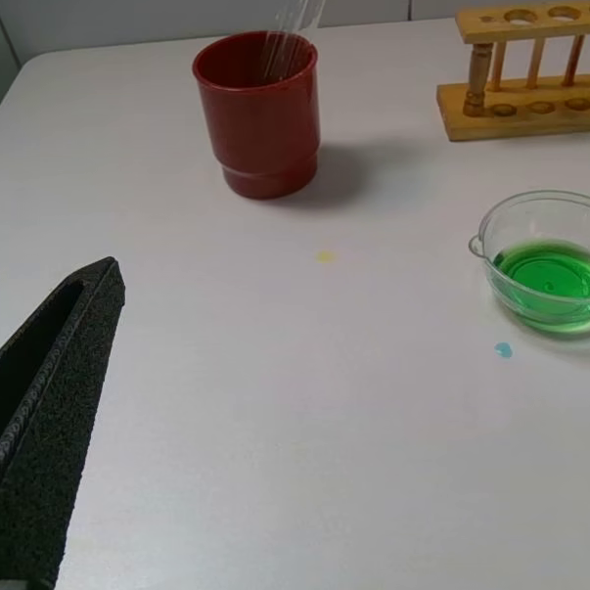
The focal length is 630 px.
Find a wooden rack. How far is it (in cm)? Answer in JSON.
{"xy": [493, 108], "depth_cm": 49.1}
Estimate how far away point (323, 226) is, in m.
0.43
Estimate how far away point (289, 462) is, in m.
0.31
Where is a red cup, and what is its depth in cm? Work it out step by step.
Location: (258, 114)
Endpoints: (253, 32), (260, 198)
Size in the image = √((260 - 253)² + (198 - 32)²) = 166 px
Real size ≈ 11.4 cm
Depth = focal length · real size / size in the image = 630 · 11.4 / 166 = 43.3 cm
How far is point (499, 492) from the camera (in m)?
0.29
